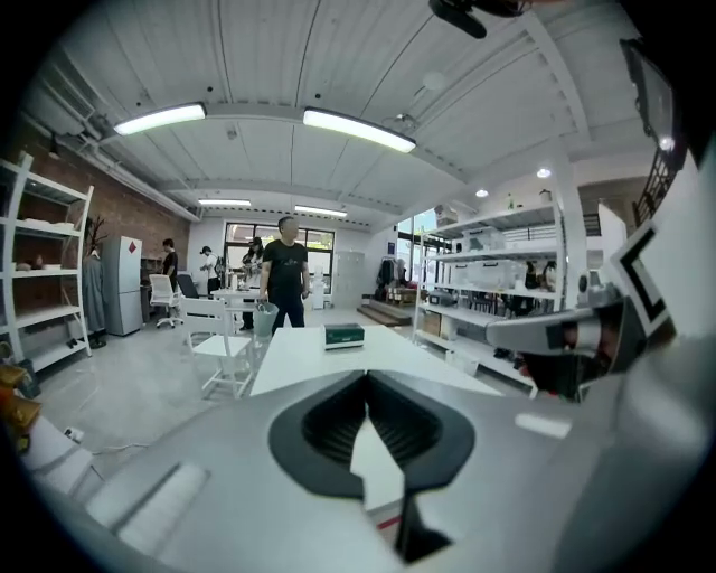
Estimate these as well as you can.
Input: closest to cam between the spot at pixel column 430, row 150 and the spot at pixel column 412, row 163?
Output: spot at pixel column 430, row 150
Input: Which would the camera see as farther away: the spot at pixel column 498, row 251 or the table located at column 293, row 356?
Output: spot at pixel column 498, row 251
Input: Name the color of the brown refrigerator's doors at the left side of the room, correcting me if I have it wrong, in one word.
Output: Silver
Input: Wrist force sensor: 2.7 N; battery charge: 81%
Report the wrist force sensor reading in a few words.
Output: 2.7 N
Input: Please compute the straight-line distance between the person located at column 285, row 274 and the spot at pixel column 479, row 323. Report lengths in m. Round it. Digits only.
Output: 2.1
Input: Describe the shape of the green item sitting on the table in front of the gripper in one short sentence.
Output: It is a rectangular box.
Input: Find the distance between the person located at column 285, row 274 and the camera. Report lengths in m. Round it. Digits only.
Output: 1.6
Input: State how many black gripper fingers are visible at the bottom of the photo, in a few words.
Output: Two black fingers
